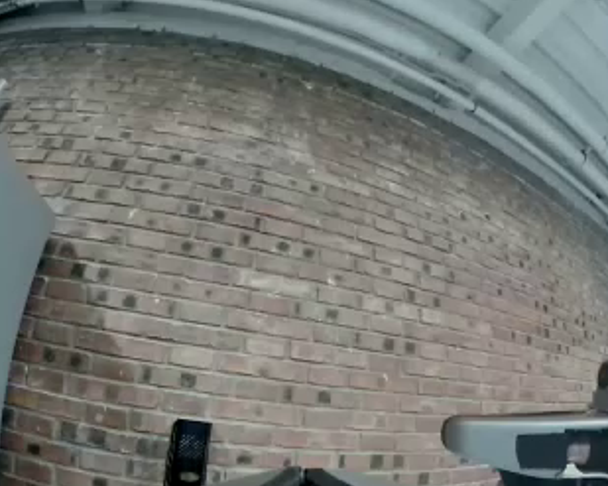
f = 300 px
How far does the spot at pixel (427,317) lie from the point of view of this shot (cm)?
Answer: 92.7 centimetres
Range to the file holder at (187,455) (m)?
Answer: 0.546 metres
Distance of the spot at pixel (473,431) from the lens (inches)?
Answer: 4.7 inches
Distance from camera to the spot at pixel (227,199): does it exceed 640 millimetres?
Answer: yes
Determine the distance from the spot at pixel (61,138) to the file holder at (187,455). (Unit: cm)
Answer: 104.4 centimetres
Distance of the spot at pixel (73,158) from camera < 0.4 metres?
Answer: no
